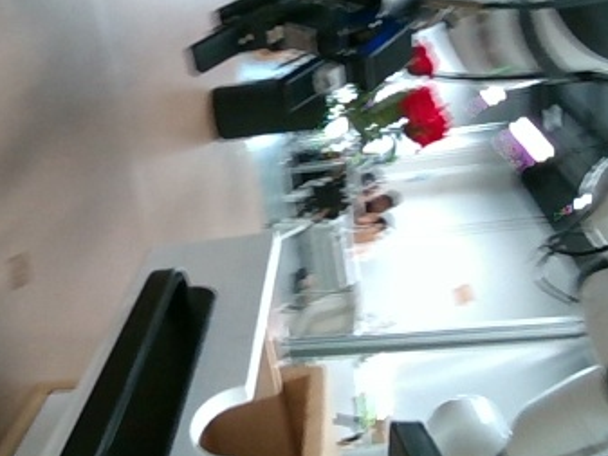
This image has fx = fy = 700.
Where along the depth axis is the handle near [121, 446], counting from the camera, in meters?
The handle near [121, 446] sits about 0.240 meters away.
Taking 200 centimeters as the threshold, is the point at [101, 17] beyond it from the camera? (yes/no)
No
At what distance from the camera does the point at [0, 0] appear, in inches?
It's 19.0 inches away.
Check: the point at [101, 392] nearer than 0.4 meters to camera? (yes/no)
Yes
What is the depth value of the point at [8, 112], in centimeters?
Roughly 48.3 centimeters.
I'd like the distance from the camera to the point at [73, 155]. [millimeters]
It's about 592 millimeters away.
